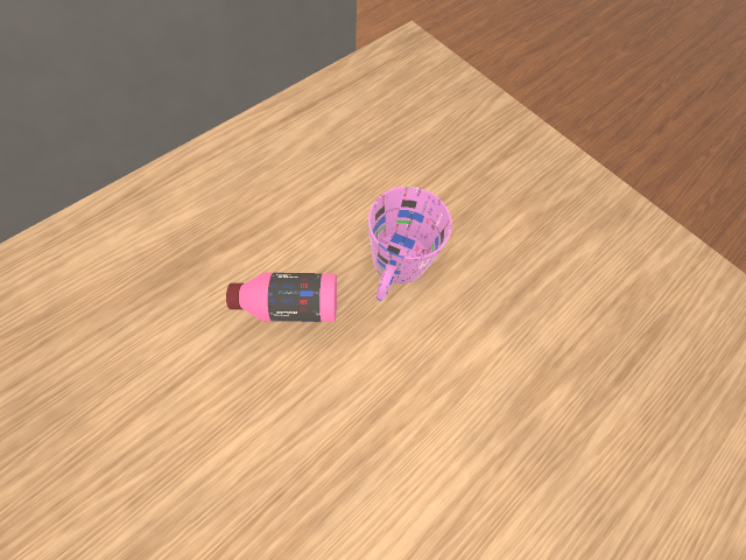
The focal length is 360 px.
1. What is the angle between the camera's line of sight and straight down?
22 deg.
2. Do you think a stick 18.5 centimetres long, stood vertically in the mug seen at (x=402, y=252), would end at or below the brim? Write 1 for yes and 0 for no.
0
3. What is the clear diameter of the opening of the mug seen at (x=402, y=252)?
8.5 centimetres.
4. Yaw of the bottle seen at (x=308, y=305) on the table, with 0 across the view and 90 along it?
0 deg.
